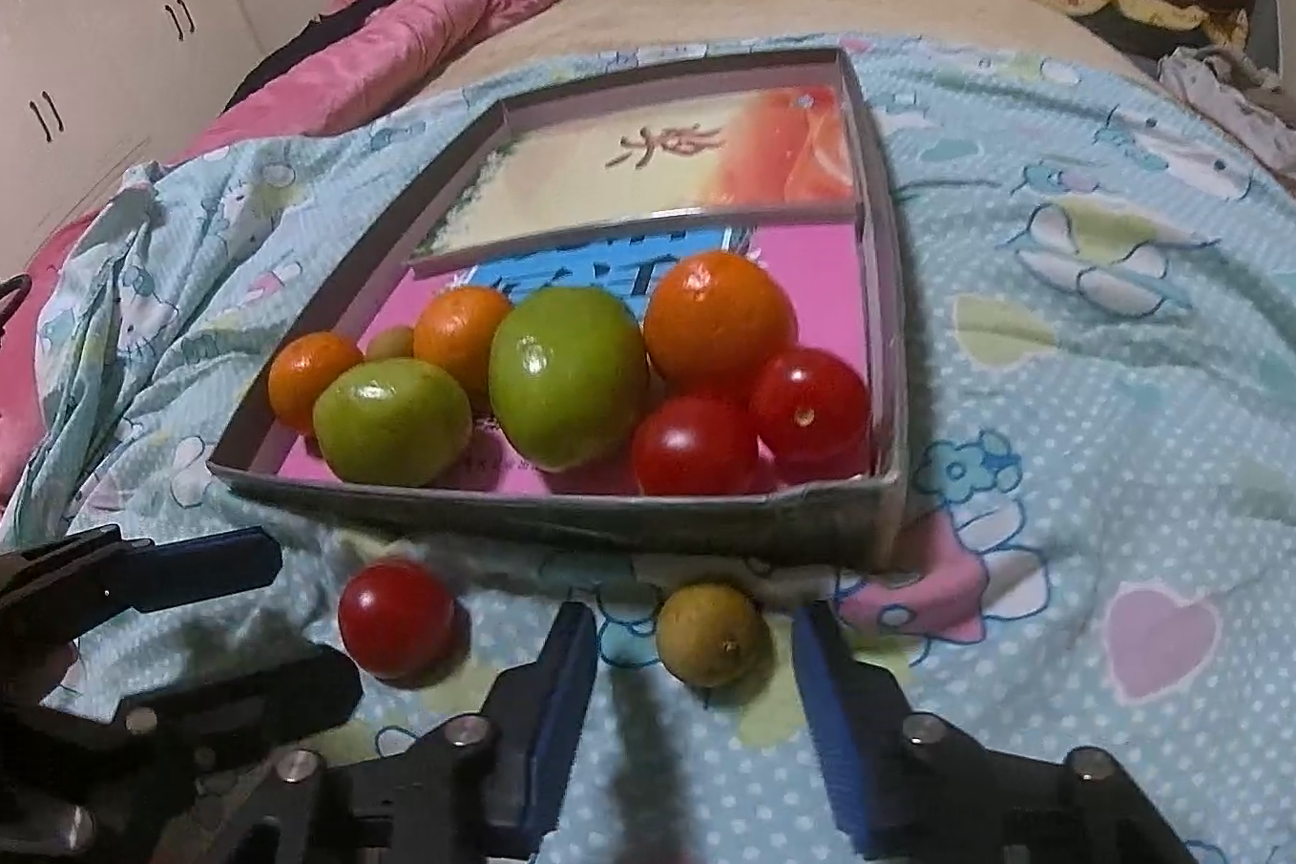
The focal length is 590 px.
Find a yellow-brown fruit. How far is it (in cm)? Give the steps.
Pixel: (712, 634)
Edges: (655, 648), (768, 625)
Span in the image = √((768 - 655)² + (648 - 625)²) = 115 px
Real span ≈ 2.5 cm
Distance = focal length × real span / span in the image = 590 × 2.5 / 115 = 12.8 cm
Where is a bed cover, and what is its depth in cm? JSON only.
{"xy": [1135, 486], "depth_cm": 12.3}
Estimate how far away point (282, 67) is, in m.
0.89
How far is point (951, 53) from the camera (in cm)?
31.0
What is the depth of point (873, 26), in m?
0.40
